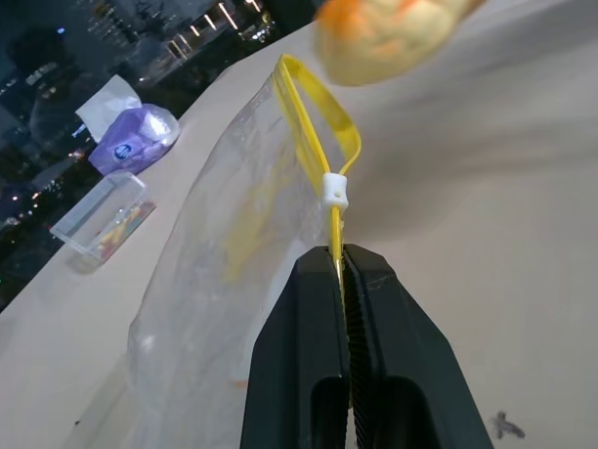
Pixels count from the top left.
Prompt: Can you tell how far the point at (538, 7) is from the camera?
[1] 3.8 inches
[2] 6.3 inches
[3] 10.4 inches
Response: [3]

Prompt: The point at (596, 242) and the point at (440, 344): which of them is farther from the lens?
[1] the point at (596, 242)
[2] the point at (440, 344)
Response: [1]

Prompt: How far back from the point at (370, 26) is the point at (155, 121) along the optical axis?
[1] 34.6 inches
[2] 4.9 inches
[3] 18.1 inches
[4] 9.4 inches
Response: [3]

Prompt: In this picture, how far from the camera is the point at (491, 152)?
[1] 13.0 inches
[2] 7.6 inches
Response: [2]

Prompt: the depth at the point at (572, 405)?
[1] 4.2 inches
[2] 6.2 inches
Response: [1]

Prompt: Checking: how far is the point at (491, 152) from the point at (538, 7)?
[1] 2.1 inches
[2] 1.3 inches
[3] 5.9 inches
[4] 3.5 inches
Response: [3]

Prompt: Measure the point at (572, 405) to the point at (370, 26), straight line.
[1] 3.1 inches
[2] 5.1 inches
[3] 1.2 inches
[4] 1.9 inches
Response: [2]

